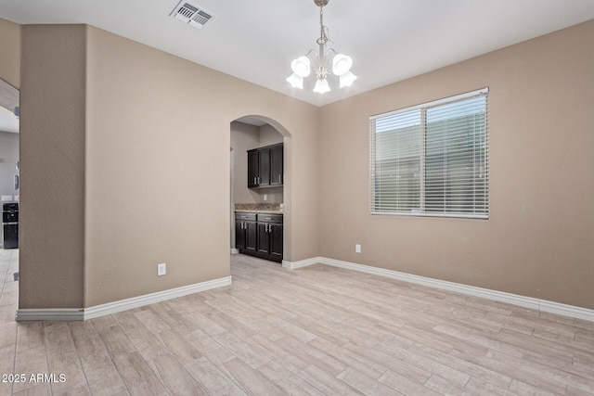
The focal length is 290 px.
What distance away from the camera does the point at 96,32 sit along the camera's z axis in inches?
108

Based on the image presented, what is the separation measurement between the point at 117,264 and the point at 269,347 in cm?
179

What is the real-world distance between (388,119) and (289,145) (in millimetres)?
1576

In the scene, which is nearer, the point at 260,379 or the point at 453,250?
the point at 260,379

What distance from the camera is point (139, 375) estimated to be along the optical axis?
1802 mm

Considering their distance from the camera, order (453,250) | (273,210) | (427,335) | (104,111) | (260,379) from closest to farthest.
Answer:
1. (260,379)
2. (427,335)
3. (104,111)
4. (453,250)
5. (273,210)

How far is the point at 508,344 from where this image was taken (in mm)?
2197

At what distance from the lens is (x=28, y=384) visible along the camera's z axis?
5.60 ft

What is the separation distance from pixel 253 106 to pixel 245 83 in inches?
12.7

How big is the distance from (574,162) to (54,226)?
4911 millimetres

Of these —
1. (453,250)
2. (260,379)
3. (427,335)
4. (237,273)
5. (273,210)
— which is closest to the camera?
(260,379)

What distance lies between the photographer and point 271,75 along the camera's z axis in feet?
12.5

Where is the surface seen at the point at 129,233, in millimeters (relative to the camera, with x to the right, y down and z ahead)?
(-1716, 361, 2924)

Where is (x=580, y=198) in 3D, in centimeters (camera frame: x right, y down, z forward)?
(266, 1, 268)

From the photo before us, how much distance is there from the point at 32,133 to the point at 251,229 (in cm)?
353

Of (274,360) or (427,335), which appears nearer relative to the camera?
(274,360)

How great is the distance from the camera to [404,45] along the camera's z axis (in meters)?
3.06

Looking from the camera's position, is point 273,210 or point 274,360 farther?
point 273,210

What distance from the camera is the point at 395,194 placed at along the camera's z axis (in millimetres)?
4086

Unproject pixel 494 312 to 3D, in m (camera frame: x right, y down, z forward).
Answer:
(1.94, 1.13, 2.80)

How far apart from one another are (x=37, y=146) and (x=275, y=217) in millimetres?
3193

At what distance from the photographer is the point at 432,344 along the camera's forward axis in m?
2.19

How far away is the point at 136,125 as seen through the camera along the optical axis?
299 centimetres
